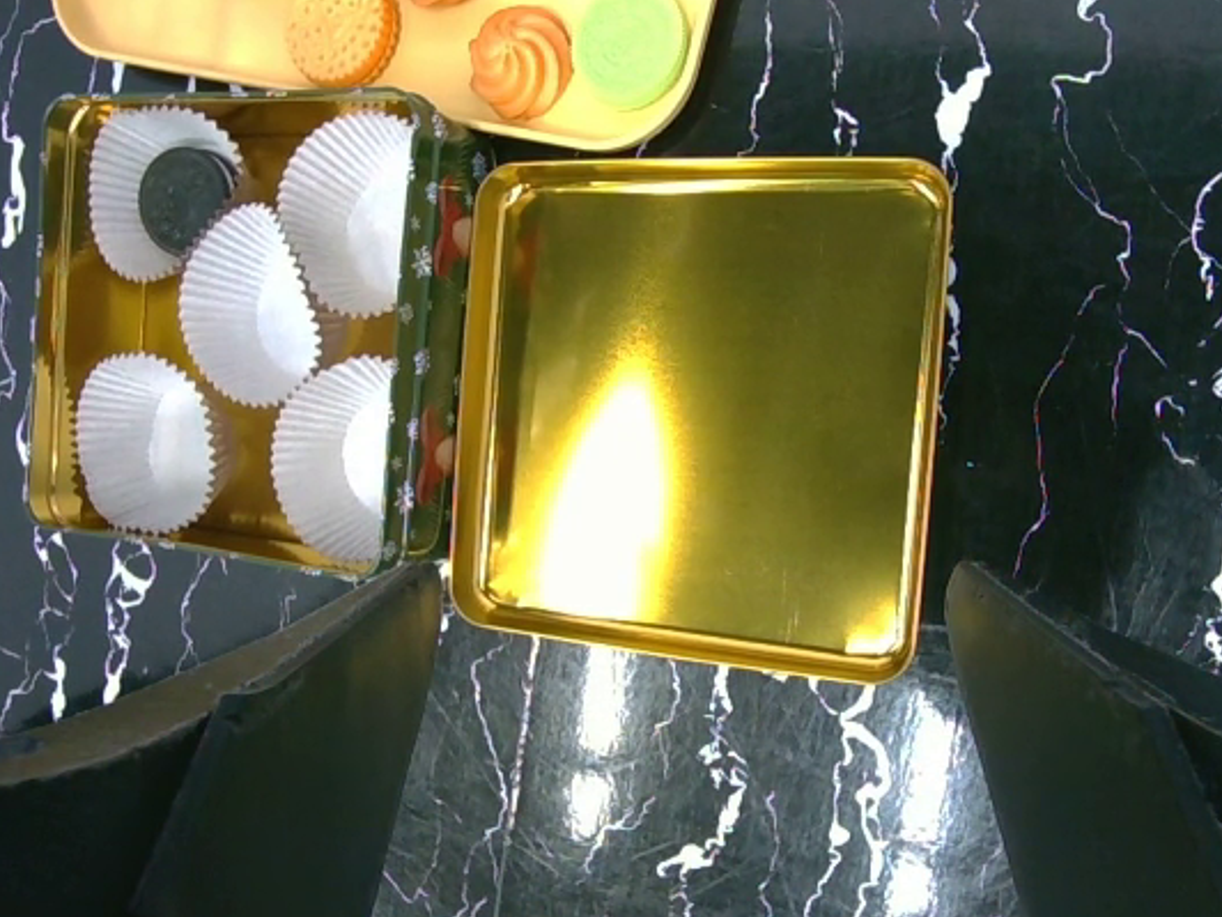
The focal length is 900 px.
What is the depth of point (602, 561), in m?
0.339
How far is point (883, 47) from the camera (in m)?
0.306
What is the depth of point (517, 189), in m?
0.338
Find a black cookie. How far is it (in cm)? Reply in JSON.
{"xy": [189, 185], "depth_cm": 35.5}
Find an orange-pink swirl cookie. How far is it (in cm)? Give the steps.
Position in the image: (520, 47)
Edges: (521, 8), (521, 118)
Size in pixels = 118 - 8 = 110 px
Actual size: about 4.0 cm
Distance = focal length * actual size / size in pixels = 900 * 4.0 / 110 = 32.7 cm
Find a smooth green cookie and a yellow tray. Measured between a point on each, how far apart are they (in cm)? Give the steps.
Smooth green cookie: at (632, 40), depth: about 32.0 cm
Yellow tray: at (704, 338), depth: about 32.6 cm
Offset across the image: about 11.0 cm
Depth offset = 32.6 - 32.0 = 0.6 cm
Distance = sqrt(offset across the image^2 + depth offset^2) = sqrt(11.0^2 + 0.6^2) = 11.0 cm
